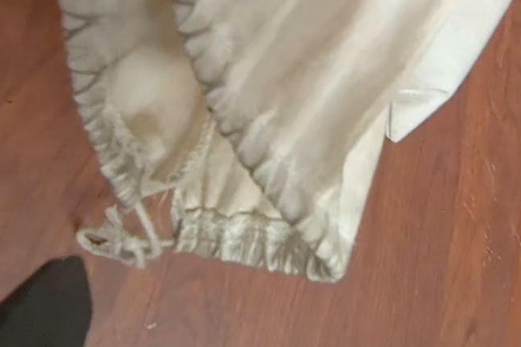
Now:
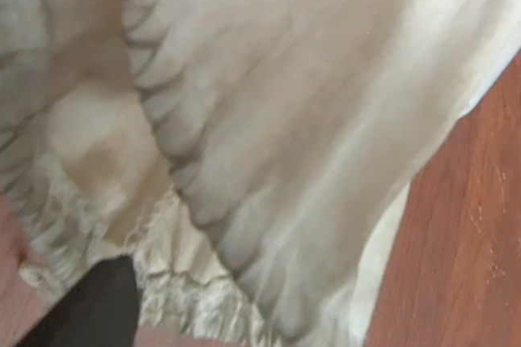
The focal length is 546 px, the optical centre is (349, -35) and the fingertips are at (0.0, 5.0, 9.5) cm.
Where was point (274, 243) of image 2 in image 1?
[279, 151]
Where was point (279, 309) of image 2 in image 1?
[283, 198]
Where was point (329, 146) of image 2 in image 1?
[317, 85]
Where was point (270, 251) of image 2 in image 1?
[276, 157]
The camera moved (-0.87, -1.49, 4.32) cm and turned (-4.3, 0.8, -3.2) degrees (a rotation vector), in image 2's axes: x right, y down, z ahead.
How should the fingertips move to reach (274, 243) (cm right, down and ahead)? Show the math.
In image 1: (279, 151)
Lens distortion: small
With the camera's turn undone = (279, 151) rotated by (4.3, -0.8, 3.2) degrees = (264, 102)
Parallax in y = 102 - 243 = -141 px
Pixels from centre = 102 - (-35) = 137 px
Depth = (focal length * move down - pixels from centre * move ahead) / parallax = (546 * (-1.49) - 137 * 4.32) / (-141) = (-813.54 - 591.84) / (-141) = -1405.38 / (-141) = 10.0 cm
Right of the camera: about -1.4 cm
Down from the camera: about 4.8 cm
Offset = (right, down, depth) - fingertips = (-1.4, 4.8, 10.0) - (0.0, 5.0, 9.5) = (-1.4, -0.2, 0.5) cm
Between the fingers? maybe
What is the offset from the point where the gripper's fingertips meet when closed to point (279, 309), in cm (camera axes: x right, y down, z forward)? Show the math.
In image 1: (283, 198)
Lens distortion: small
With the camera's turn undone = (283, 198) rotated by (4.3, -0.8, 3.2) degrees = (266, 147)
Parallax in y = 147 - 309 = -162 px
Pixels from centre = 147 - (-35) = 182 px
Depth = (focal length * move down - pixels from centre * move ahead) / parallax = (546 * (-1.49) - 182 * 4.32) / (-162) = (-813.54 - 786.24) / (-162) = -1599.78 / (-162) = 9.9 cm
Right of the camera: about -1.3 cm
Down from the camera: about 5.8 cm
Offset = (right, down, depth) - fingertips = (-1.3, 5.8, 9.9) - (0.0, 5.0, 9.5) = (-1.3, 0.8, 0.4) cm
Between the fingers? yes
